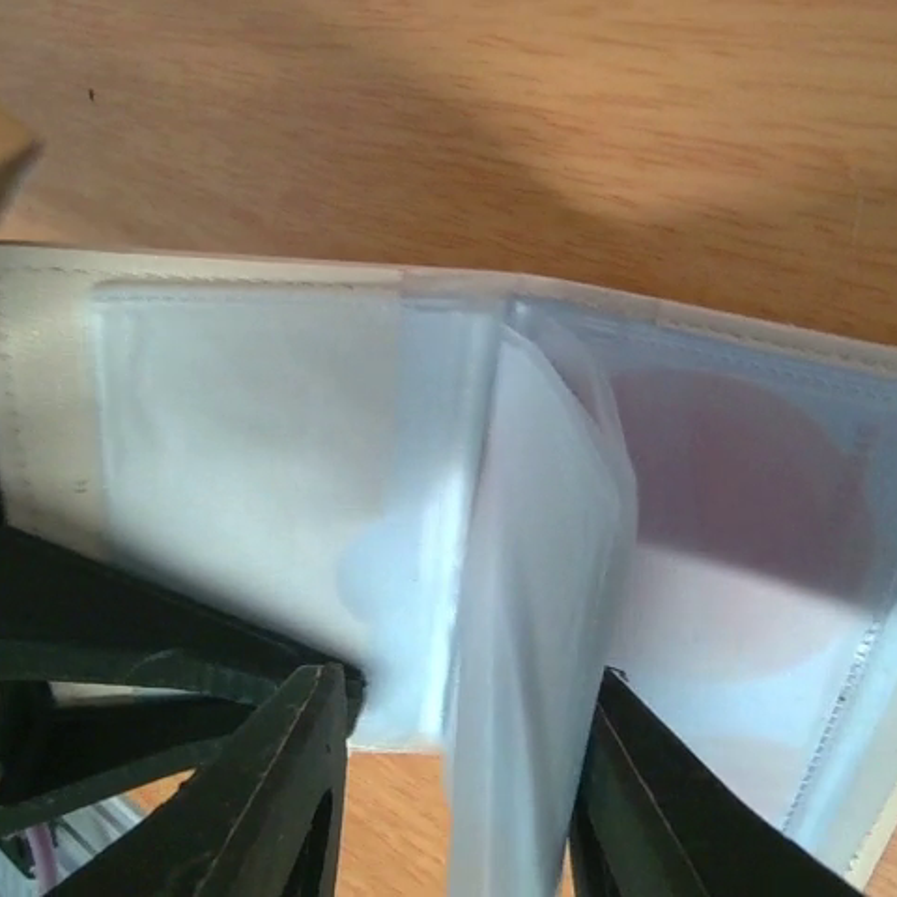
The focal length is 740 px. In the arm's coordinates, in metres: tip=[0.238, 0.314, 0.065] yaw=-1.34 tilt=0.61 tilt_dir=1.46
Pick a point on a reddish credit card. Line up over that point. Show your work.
Reddish credit card: at (735, 490)
Spot straight below the gripper: (492, 669)
Offset right in the image ~ 0.022 m
Offset up in the image ~ 0.019 m
Image right, in the arm's axes = (cos(yaw), sin(yaw)) = (cos(-1.34), sin(-1.34)) = (0.229, -0.973)
Image up, in the arm's axes = (-sin(yaw), cos(yaw)) = (0.973, 0.229)
Move = offset right * image right + offset up * image up = 0.022 * (0.229, -0.973) + 0.019 * (0.973, 0.229) = (0.024, -0.017) m
Goal = tip + move = (0.238, 0.314) + (0.024, -0.017) = (0.262, 0.297) m
Length of the move = sqrt(0.024**2 + (-0.017)**2) = 0.029 m
Lined up before the move (within 0.02 m)? 0.029 >= 0.02, so no
